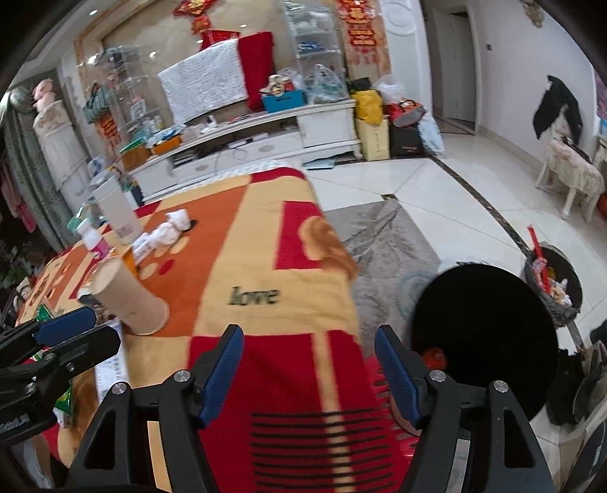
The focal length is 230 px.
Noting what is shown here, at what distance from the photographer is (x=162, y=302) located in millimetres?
241

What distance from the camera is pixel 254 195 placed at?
1.337 ft

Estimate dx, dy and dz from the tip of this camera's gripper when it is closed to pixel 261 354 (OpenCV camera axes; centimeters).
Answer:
(-4.0, 4.0, 6.8)

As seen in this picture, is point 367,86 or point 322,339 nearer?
point 322,339

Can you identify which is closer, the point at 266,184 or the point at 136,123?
the point at 266,184

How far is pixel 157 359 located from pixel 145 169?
2059 millimetres

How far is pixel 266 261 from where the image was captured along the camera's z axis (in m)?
0.278

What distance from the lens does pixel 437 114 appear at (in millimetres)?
2617

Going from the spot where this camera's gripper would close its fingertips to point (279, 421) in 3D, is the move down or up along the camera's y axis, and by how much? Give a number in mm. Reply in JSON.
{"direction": "down", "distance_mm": 81}

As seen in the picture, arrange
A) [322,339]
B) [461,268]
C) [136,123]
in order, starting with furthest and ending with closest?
[136,123] → [461,268] → [322,339]

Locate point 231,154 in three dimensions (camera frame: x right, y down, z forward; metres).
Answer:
(-0.565, -0.885, 1.605)

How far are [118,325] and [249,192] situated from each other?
32.3 centimetres

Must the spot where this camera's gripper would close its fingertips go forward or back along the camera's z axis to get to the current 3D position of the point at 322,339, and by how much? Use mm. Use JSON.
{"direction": "forward", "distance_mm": 72}

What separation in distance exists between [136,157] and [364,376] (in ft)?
7.229

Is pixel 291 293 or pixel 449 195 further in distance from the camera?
pixel 449 195

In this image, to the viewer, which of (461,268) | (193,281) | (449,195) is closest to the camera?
(461,268)

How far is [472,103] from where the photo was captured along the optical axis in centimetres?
217.0

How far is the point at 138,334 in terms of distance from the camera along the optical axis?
0.230 m

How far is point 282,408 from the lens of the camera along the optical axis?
0.161 m

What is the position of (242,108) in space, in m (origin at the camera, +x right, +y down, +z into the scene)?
(-0.546, -1.398, 1.644)

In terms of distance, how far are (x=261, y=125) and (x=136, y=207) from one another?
4.672ft

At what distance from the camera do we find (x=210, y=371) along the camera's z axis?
0.078m

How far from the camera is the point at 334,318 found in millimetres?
216

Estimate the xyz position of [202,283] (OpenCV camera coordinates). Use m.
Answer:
(-0.128, 0.018, 0.272)

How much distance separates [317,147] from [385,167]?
20.76 inches

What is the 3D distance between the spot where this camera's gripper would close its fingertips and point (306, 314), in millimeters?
91

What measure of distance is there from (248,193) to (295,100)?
1.414 m
